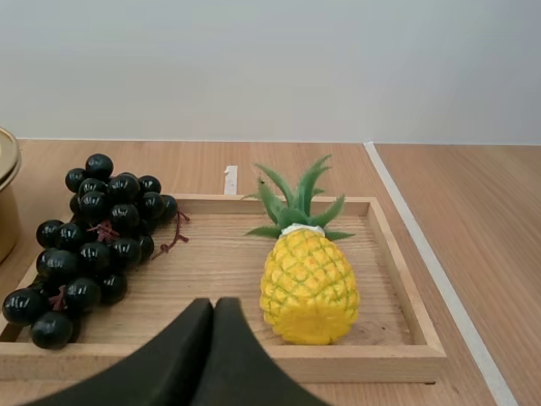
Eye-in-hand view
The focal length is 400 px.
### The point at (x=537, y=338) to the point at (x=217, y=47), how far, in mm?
Approximately 378 millimeters.

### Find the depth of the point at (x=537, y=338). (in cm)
Approximately 26.6 centimeters.

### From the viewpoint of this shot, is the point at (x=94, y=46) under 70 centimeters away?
Yes.

